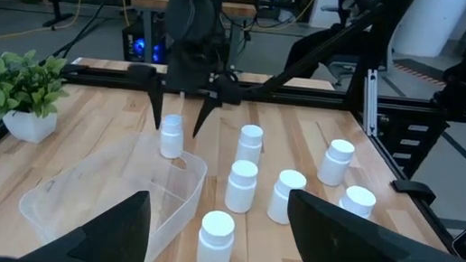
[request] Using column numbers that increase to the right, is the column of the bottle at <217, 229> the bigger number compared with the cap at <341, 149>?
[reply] No.
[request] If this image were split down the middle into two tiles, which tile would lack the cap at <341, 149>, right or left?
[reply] Left.
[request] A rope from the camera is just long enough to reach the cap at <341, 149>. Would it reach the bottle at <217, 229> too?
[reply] Yes.
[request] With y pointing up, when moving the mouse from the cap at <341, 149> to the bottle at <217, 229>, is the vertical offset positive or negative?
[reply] Negative.
